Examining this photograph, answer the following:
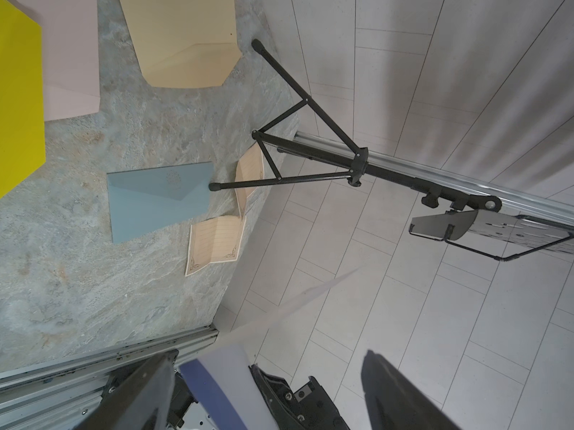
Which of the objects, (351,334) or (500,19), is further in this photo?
(351,334)

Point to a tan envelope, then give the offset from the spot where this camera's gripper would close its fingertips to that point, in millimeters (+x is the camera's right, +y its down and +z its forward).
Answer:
[187, 45], offset (-148, -300, 279)

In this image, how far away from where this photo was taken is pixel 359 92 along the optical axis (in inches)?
23.80

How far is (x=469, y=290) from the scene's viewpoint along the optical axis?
0.689 metres

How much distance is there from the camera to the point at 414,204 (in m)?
0.770

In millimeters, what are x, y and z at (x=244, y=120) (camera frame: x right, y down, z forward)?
(-104, -205, 566)

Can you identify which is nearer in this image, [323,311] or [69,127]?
[69,127]

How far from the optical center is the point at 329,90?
25.12 inches

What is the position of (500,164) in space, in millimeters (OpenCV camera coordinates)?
(503, -111, 620)

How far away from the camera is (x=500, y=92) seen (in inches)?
18.32

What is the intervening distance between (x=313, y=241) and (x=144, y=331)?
53.4 centimetres

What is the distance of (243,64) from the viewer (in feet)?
1.645

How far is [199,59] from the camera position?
399 mm

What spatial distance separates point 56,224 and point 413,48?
618mm

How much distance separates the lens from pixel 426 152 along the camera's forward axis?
27.40 inches

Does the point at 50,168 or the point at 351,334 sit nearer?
the point at 50,168

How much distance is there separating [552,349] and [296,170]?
811 mm

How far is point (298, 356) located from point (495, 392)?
1.640ft
